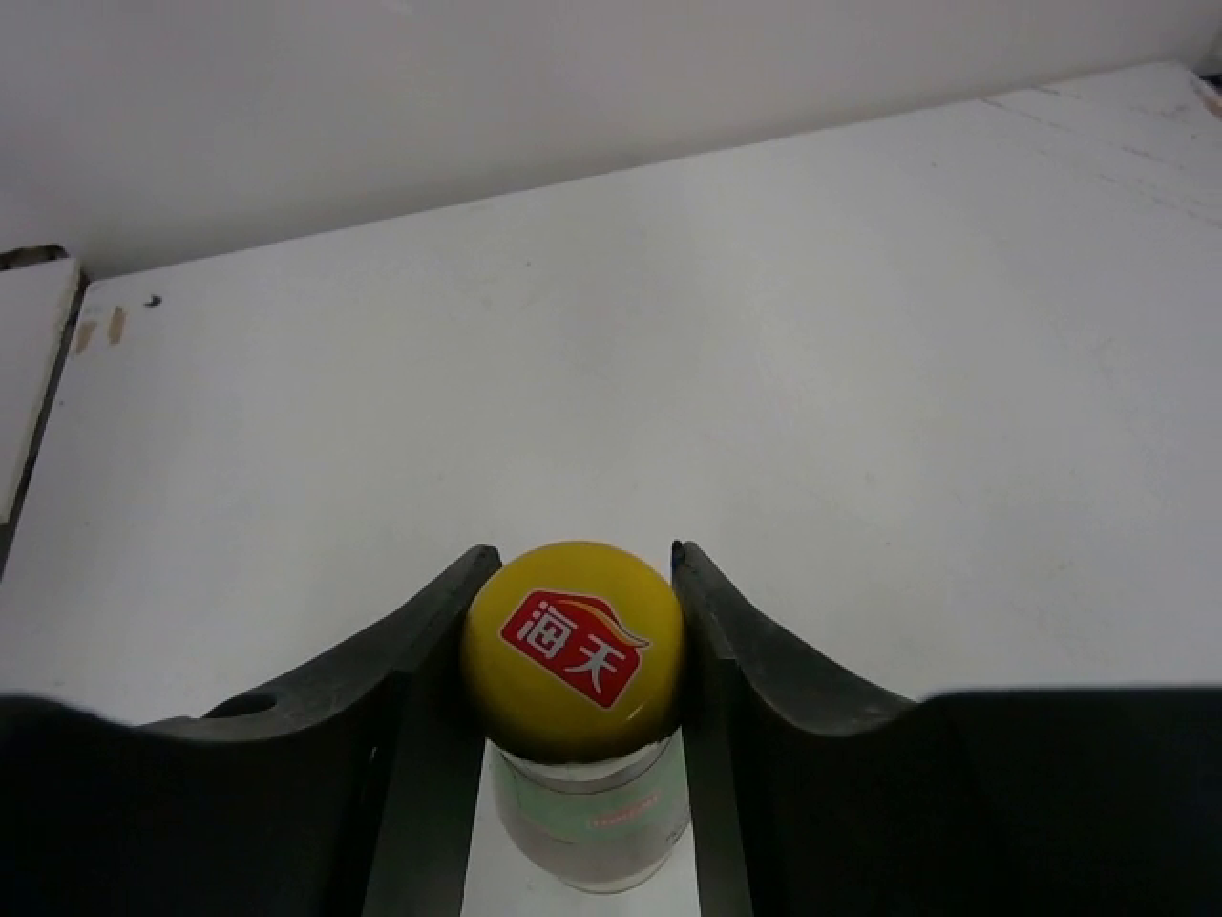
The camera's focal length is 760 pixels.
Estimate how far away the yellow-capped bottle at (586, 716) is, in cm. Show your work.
Real size ≈ 2.6 cm
Endpoints: (483, 720), (676, 714)
Apparent size = √((676 − 483)² + (720 − 714)²) = 193 px
Depth = focal length × real size / apparent size = 760 × 2.6 / 193 = 10.2 cm
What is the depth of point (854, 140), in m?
0.459
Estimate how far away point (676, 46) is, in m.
0.427
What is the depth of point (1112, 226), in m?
0.396
